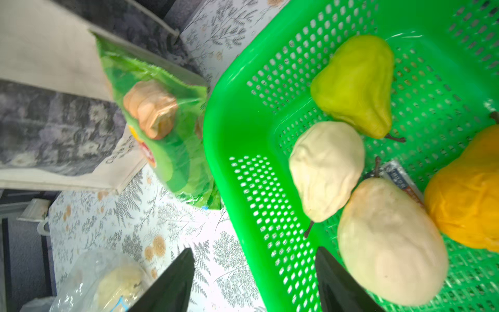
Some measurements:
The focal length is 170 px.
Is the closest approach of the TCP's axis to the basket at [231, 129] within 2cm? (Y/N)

N

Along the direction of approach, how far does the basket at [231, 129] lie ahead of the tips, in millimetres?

Approximately 125mm

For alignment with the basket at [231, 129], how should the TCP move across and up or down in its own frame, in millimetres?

Left by 24mm and up by 26mm

